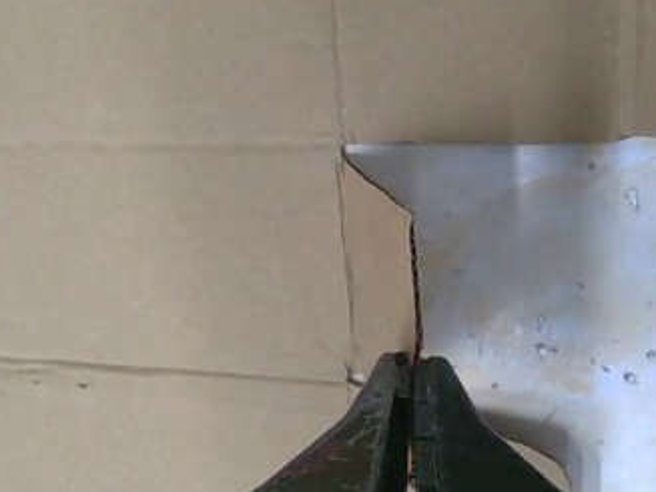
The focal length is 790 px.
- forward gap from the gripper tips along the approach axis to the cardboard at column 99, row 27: 9 centimeters.
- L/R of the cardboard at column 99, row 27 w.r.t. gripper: Left.
